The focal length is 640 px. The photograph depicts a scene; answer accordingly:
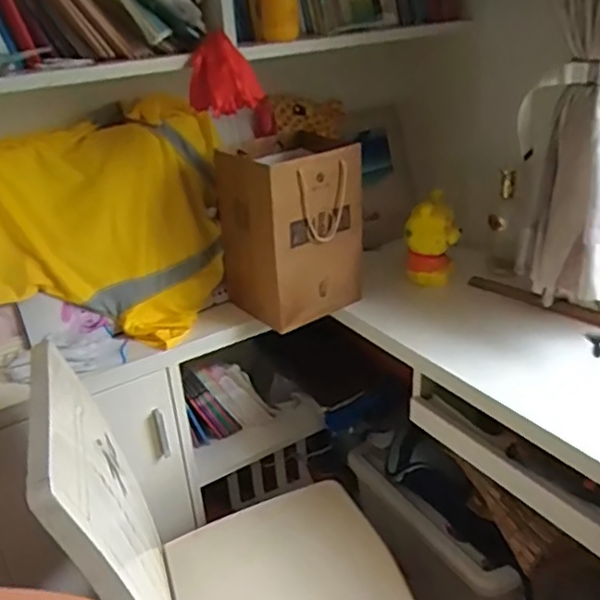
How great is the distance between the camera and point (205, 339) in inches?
50.55

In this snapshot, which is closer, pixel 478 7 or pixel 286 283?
pixel 286 283

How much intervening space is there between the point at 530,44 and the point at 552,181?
0.573 meters

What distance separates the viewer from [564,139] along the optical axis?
3.656 ft

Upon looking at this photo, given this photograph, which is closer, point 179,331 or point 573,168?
point 573,168

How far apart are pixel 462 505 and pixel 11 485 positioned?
0.913m

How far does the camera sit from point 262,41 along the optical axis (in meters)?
1.183

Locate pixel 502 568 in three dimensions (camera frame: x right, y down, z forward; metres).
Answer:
(0.414, 0.549, 1.301)

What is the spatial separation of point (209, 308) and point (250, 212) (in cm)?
23.3

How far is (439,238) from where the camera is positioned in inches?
54.77

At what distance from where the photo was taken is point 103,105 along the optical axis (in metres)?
1.226

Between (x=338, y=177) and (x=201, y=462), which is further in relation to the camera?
(x=201, y=462)

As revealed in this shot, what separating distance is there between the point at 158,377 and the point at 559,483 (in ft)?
2.430

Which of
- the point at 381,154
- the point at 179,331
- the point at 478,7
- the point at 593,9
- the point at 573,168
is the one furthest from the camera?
the point at 381,154

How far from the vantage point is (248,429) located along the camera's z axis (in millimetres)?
1559

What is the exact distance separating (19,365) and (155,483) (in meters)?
0.382

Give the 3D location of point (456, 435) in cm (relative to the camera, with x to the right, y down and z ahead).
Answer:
(29.5, 25.5, 119.6)

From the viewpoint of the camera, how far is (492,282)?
1.367 meters

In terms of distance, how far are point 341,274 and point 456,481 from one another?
548mm

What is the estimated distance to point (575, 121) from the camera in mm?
1086

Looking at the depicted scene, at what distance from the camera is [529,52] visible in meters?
1.573

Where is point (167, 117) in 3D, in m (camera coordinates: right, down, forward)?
(-0.295, -0.406, 1.412)

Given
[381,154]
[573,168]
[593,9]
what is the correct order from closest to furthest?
1. [593,9]
2. [573,168]
3. [381,154]
